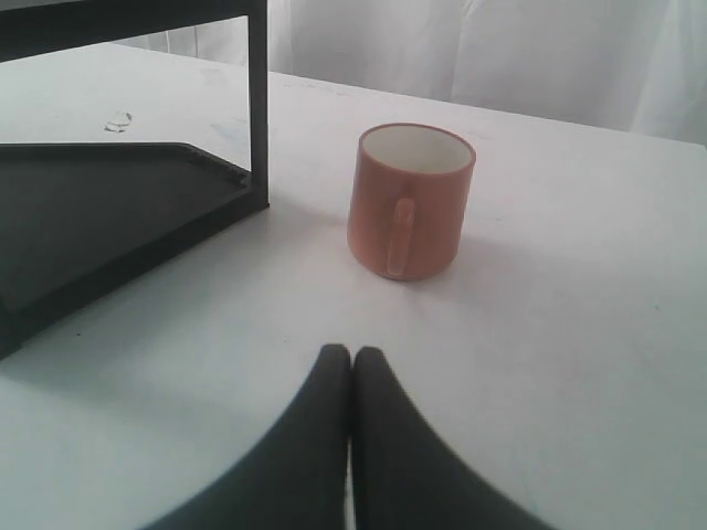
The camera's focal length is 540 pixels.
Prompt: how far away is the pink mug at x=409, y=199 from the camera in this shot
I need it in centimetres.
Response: 35.0 centimetres.

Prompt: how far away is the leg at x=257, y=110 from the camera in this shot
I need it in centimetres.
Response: 39.8 centimetres.

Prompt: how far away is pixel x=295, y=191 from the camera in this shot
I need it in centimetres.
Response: 49.5 centimetres.

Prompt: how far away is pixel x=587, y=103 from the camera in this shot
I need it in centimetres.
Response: 73.1 centimetres.

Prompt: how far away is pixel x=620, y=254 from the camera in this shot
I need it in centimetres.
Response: 45.3 centimetres.

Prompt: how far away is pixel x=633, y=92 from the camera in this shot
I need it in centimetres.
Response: 71.1 centimetres.

